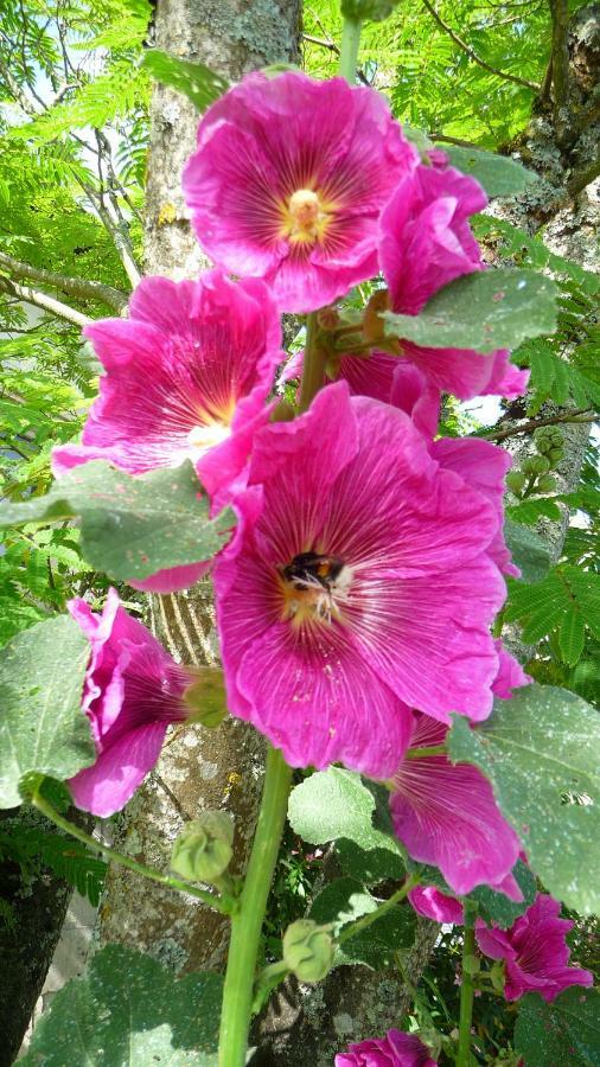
Measured from the camera, the green seed pod near (204,848) is 32.3 centimetres away.
The photo places the pink hollyhock flower near (353,588) at a depth of 31.7 centimetres.
The depth of the green leaf near (482,312) is 28.2 centimetres.
The depth of the green stem near (128,861) is 34.0 centimetres.
Measured in 3D, the distance from the green seed pod near (204,848) to the pink hollyhock flower near (353,588) is 8.8 centimetres.
The distance from the camera to the point at (294,215) is 31.9 centimetres.
The distance between the lens and the point at (438,375) is 31.5 centimetres.
The actual distance between the green stem near (128,861) and the green leaf near (482,312) is close to 19.5 centimetres.
